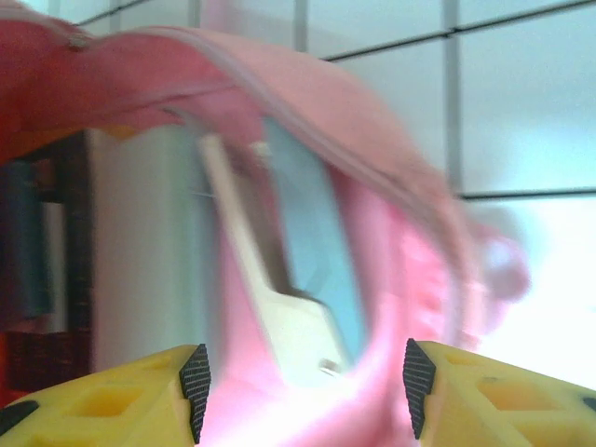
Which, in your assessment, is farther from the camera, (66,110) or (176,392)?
(66,110)

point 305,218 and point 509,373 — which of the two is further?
point 305,218

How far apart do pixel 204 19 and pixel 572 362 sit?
0.345 m

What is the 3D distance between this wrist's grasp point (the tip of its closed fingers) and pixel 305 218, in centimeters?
10.3

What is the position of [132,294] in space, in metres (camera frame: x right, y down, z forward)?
(-0.100, 0.041, 0.222)

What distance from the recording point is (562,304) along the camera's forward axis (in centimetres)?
18.5

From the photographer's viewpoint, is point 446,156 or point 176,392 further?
point 446,156

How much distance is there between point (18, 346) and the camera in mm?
276

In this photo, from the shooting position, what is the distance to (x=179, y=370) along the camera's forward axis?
0.075 meters

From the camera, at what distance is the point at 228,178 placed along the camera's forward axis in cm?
20.7

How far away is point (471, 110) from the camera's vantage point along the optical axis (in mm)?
210

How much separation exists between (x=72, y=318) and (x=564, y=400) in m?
0.278

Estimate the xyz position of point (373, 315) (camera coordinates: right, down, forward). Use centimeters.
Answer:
(4.2, 4.8, 20.3)

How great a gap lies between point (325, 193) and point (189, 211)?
3.37 inches

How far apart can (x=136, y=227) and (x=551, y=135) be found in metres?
0.239

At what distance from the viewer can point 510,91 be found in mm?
202

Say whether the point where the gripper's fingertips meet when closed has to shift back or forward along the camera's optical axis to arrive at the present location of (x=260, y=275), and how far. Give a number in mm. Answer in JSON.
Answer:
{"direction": "forward", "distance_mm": 98}

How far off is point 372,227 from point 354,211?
0.55 inches

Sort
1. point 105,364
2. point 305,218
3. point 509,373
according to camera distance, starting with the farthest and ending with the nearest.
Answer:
point 105,364 > point 305,218 > point 509,373

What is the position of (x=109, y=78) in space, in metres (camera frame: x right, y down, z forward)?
(-0.131, -0.103, 0.253)

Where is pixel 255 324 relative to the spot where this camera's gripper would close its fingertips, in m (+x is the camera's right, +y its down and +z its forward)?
(-0.027, 0.023, 0.123)

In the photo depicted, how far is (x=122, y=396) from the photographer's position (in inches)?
2.76

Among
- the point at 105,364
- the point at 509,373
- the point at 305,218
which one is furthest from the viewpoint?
the point at 105,364

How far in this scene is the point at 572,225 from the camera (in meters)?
0.186

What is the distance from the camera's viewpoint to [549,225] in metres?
0.190

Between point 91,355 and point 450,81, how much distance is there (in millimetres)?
285

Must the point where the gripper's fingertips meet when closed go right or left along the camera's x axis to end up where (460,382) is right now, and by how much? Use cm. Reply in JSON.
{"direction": "right", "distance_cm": 2.8}
